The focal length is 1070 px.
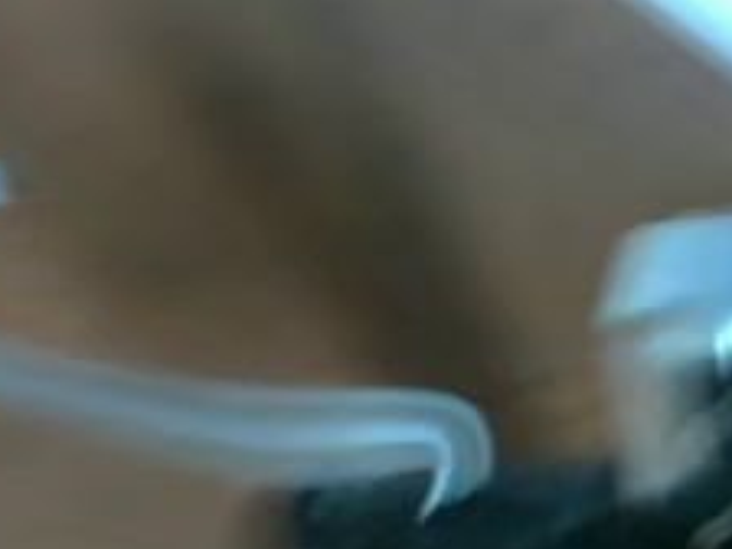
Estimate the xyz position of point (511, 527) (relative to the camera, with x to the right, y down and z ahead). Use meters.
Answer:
(0.030, 0.052, 0.216)

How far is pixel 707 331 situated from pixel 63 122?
12.20 inches

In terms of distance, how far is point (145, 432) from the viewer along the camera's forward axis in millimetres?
422

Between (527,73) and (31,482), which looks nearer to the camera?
(31,482)

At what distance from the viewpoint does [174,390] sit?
433 mm

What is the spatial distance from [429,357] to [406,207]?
0.250ft

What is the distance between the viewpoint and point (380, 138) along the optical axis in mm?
535

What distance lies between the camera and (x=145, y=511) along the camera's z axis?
0.41 m

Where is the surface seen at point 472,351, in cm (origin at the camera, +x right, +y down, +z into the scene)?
(5.6, 4.0, 55.3)

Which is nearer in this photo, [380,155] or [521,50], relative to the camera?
[380,155]

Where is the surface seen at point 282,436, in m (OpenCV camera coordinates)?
(-0.035, 0.070, 0.464)

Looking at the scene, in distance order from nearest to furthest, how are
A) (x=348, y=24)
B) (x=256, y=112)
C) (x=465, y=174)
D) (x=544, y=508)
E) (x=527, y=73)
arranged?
(x=544, y=508), (x=256, y=112), (x=348, y=24), (x=465, y=174), (x=527, y=73)

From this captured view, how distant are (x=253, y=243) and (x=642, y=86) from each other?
34.9 centimetres

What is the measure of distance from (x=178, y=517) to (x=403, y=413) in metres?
0.13

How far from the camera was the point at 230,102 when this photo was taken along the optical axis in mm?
477

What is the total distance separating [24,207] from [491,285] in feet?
0.84

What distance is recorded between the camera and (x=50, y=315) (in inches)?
15.97

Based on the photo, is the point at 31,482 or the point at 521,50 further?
the point at 521,50

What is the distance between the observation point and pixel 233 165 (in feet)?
1.55

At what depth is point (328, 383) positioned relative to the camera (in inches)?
19.13

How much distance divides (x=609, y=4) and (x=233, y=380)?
1.290ft

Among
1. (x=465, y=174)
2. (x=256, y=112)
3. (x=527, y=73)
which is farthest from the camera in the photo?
(x=527, y=73)

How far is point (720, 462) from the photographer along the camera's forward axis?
7.38 inches
